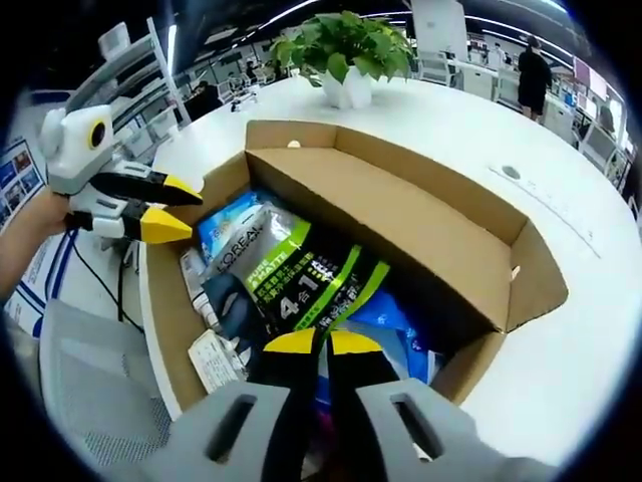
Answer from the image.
1. Work out how far pixel (400,123) is from the camera's viewpoint. In inches, please. Roughly is fine.
Roughly 16 in from the viewpoint.
2. Does pixel (198,98) appear closer to the camera than pixel (342,68) in this picture?
No
3. Please determine how far apart pixel (220,328) and pixel (400,123) are. In inches, please. Roughly is fine.
About 19 in apart.
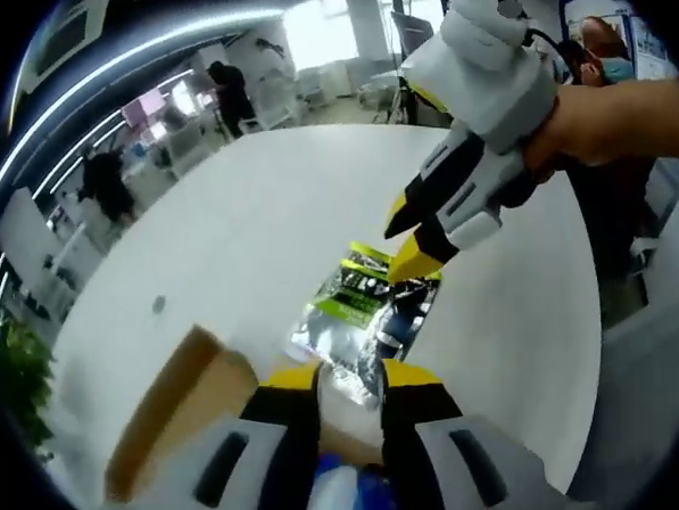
4. Work out how far pixel (427,302) is from the camera's viewpoint. In inches, please. Roughly is fine.
Roughly 9 in from the viewpoint.
5. Does pixel (315,211) appear closer to the camera than pixel (460,348) in this picture?
No
6. Please determine how far apart pixel (495,169) and pixel (325,348) are. In inches, please. Roughly is fine.
About 8 in apart.
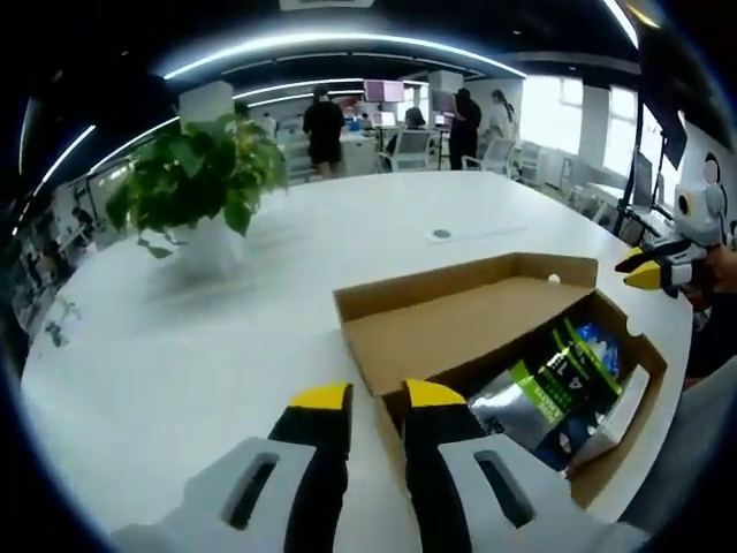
7. Work out how far pixel (394,137) is from the camera's viewpoint. In inches, please. Roughly is fine.
Roughly 89 in from the viewpoint.
8. Does pixel (405,190) appear closer to the camera than pixel (552,342) in this picture?
No
9. Please determine how far apart pixel (405,190) and pixel (450,357) are. In inches, please. Roughly is fine.
About 27 in apart.
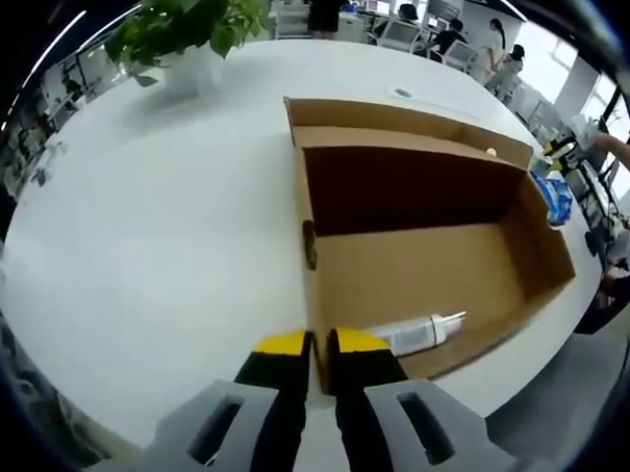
10. Work out how far pixel (284,340) is from the camera's viewpoint. In inches, please. Roughly is fine.
Roughly 4 in from the viewpoint.
11. Does pixel (172,225) appear closer to the camera than pixel (183,308) in this picture?
No
12. Please determine how far apart pixel (403,248) and pixel (380,131) are. In inches, please. Roughly is fine.
About 7 in apart.
